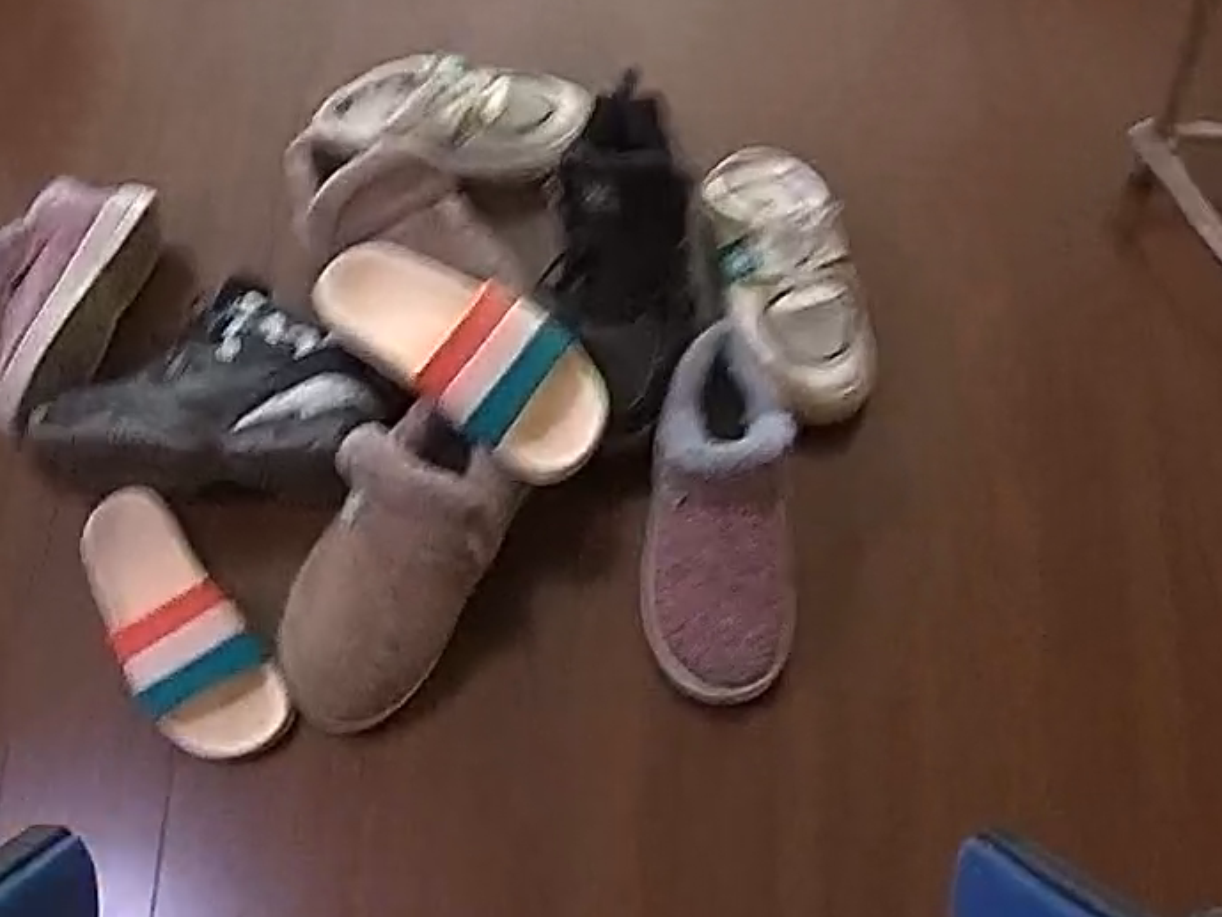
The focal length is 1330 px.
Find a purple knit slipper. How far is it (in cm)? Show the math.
Location: (717, 559)
Edges: (717, 320), (717, 706)
Apparent size = 706 - 320 = 386 px
Actual size ≈ 27.0 cm
Distance = focal length * actual size / apparent size = 1330 * 27.0 / 386 = 93.0 cm
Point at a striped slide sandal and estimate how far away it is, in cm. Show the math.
Location: (185, 630)
Edges: (121, 672), (227, 592)
Apparent size = sqrt((227 - 121)^2 + (672 - 592)^2) = 133 px
Actual size ≈ 9.9 cm
Distance = focal length * actual size / apparent size = 1330 * 9.9 / 133 = 99.0 cm
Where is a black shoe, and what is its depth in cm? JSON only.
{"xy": [628, 227], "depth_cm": 87.9}
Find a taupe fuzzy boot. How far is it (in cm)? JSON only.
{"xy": [389, 582], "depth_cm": 85.6}
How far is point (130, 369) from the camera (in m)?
1.085
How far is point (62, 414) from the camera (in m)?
0.987
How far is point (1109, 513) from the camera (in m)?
0.905
